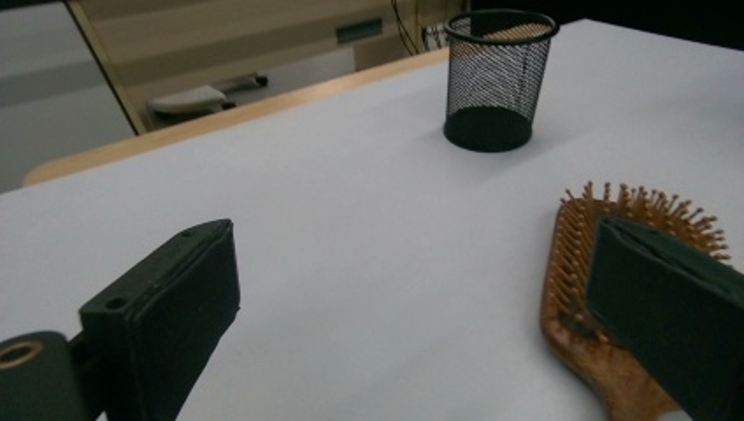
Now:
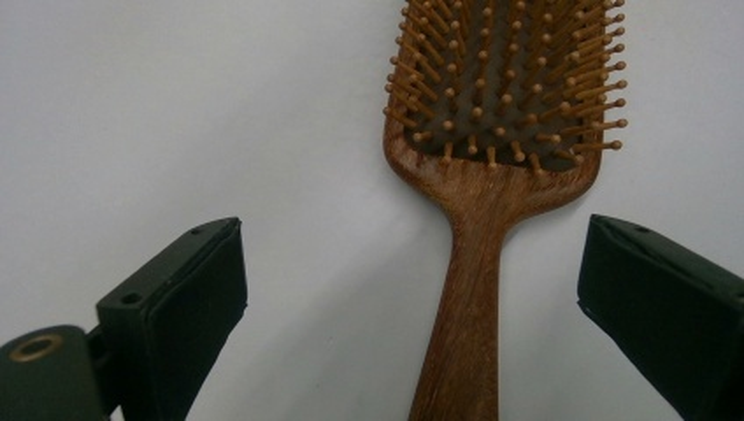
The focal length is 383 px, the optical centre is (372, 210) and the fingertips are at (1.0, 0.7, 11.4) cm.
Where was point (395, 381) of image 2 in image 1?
out of view
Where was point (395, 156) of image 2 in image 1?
[551, 332]
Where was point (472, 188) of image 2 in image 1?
[621, 370]
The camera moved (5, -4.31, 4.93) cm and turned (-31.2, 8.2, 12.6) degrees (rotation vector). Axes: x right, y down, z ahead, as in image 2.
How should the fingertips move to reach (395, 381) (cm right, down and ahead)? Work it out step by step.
Match in image 1: out of view, so can't triangulate
Depth by eye ~ 13.6 cm
Right of the camera = (x - centre x) * depth / focal length = (395 - 372) * 13.6 / 383 = 0.8 cm
Down from the camera = (y - centre y) * depth / focal length = (381 - 210) * 13.6 / 383 = 6.1 cm
From the fingertips = (right, down, depth) - fingertips = (0.8, 6.1, 13.6) - (1.0, 0.7, 11.4) = (-0.2, 5.4, 2.2) cm
Is that point where the fingertips would close? no
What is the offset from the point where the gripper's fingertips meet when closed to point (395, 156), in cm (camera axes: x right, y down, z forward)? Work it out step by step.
Match in image 1: (551, 332)
Lens distortion: small
With the camera's turn undone = (551, 332) rotated by (31.2, -8.2, -12.6) degrees = (486, 84)
Shift in x = 486 - 395 = 91 px
Pixels from centre = 486 - 372 = 114 px
Depth = (focal length * move right - pixels from centre * move ahead) / shift = (383 * 5 - 114 * 4.93) / 91 = (1915 - 562.02) / 91 = 1352.98 / 91 = 14.9 cm
Right of the camera = (x - centre x) * depth / focal length = (395 - 372) * 14.9 / 383 = 0.9 cm
Down from the camera = (y - centre y) * depth / focal length = (156 - 210) * 14.9 / 383 = -2.1 cm
From the fingertips = (right, down, depth) - fingertips = (0.9, -2.1, 14.9) - (1.0, 0.7, 11.4) = (-0.1, -2.8, 3.5) cm
Is that point where the fingertips would close? no
